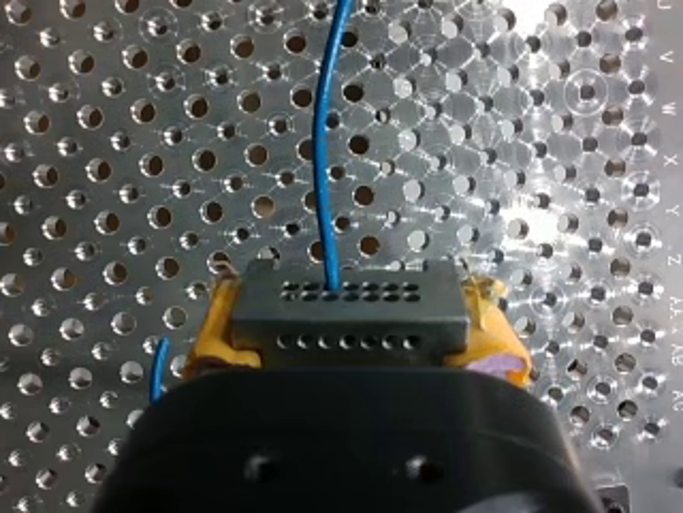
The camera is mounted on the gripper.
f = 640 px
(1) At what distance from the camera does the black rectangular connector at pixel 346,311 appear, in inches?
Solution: Around 4.6 in.
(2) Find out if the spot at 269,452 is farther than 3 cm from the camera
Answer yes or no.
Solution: yes
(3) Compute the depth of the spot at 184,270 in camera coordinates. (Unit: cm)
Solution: Its depth is about 25.4 cm.
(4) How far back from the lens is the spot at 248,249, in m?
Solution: I'd say 0.254 m.
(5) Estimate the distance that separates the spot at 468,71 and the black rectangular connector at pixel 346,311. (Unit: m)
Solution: Estimated: 0.163 m.
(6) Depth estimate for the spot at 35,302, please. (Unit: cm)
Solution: I'd estimate 25.3 cm.
